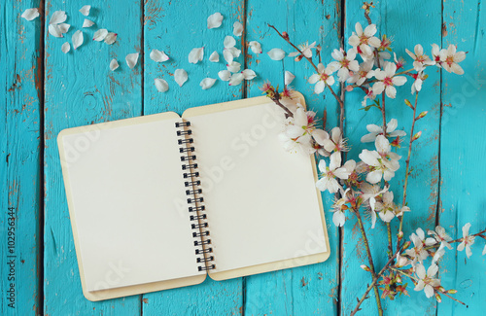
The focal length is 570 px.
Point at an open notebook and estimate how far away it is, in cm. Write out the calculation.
Position in the image: (190, 198)
Opposite edges: (69, 206), (316, 191)
Span in the image = √((316 − 69)² + (206 − 191)²) = 247 px
Actual span ≈ 25.2 cm
Distance from the camera = focal length × actual span ÷ span in the image = 570 × 25.2 ÷ 247 = 58.2 cm
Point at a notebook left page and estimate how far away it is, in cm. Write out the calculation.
Position in the image: (128, 204)
Opposite edges: (113, 122), (142, 292)
Span in the image = √((142 − 113)² + (292 − 122)²) = 172 px
Actual span ≈ 17.4 cm
Distance from the camera = focal length × actual span ÷ span in the image = 570 × 17.4 ÷ 172 = 57.7 cm
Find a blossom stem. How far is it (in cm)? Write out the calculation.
Position in the image: (407, 165)
Opposite edges: (399, 237), (417, 91)
Span in the image = √((417 − 399)² + (237 − 91)²) = 147 px
Actual span ≈ 14.9 cm
Distance from the camera = focal length × actual span ÷ span in the image = 570 × 14.9 ÷ 147 = 57.8 cm
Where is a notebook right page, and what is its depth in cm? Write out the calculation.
Position in the image: (255, 189)
Opposite edges: (225, 103), (282, 266)
Span in the image = √((282 − 225)² + (266 − 103)²) = 173 px
Actual span ≈ 17.6 cm
Distance from the camera = focal length × actual span ÷ span in the image = 570 × 17.6 ÷ 173 = 58.0 cm
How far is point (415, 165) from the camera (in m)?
0.599
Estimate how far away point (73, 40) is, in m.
0.588
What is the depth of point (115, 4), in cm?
59.1
